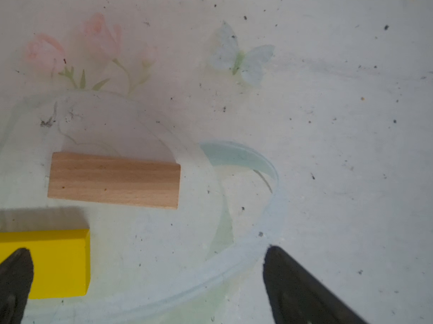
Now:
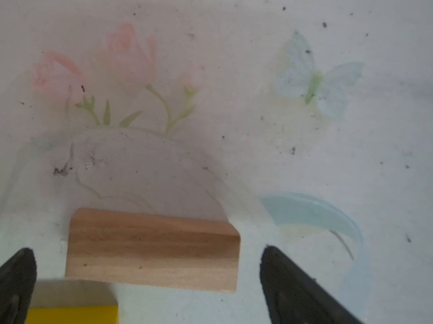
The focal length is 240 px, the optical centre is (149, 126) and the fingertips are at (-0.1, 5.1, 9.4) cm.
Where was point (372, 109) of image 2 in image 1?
[282, 79]
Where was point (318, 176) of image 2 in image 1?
[243, 128]
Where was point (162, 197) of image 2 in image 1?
[125, 144]
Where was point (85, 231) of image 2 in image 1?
[63, 161]
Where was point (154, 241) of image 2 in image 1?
[116, 169]
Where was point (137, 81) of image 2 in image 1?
[106, 56]
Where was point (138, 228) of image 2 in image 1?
[104, 159]
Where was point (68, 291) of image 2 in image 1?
[50, 217]
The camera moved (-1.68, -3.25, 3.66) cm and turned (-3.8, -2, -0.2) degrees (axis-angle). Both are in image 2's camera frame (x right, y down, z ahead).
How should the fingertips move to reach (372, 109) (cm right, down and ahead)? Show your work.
Same point in image 1: (282, 79)
Lens distortion: small
Corrected for the turn = (282, 79) rotated by (3.8, 2, 0.2) degrees = (296, 62)
Parallax in x = 296 - 372 = -76 px
Pixels from centre = 296 - 149 = 147 px
Depth = (focal length * move right - pixels from centre * move ahead) / parallax = (240 * (-1.68) - 147 * 3.66) / (-76) = (-403.2 - 538.02) / (-76) = -941.22 / (-76) = 12.4 cm
Right of the camera = (x - centre x) * depth / focal length = (372 - 149) * 12.4 / 240 = 11.5 cm
Down from the camera = (y - centre y) * depth / focal length = (109 - 126) * 12.4 / 240 = -0.9 cm
From the fingertips = (right, down, depth) - fingertips = (11.5, -0.9, 12.4) - (-0.1, 5.1, 9.4) = (11.6, -6.0, 3.0) cm
Is that point where the fingertips would close? no
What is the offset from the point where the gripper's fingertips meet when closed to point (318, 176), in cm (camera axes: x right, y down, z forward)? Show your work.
Same point in image 1: (243, 128)
Lens distortion: small
Corrected for the turn = (243, 128) rotated by (3.8, 2, 0.2) degrees = (253, 112)
Parallax in x = 253 - 318 = -65 px
Pixels from centre = 253 - 149 = 104 px
Depth = (focal length * move right - pixels from centre * move ahead) / parallax = (240 * (-1.68) - 104 * 3.66) / (-65) = (-403.2 - 380.64) / (-65) = -783.84 / (-65) = 12.1 cm
Right of the camera ~ 8.5 cm
Down from the camera ~ 2.3 cm
From the fingertips = (right, down, depth) - fingertips = (8.5, 2.3, 12.1) - (-0.1, 5.1, 9.4) = (8.6, -2.8, 2.7) cm
Is that point where the fingertips would close? no
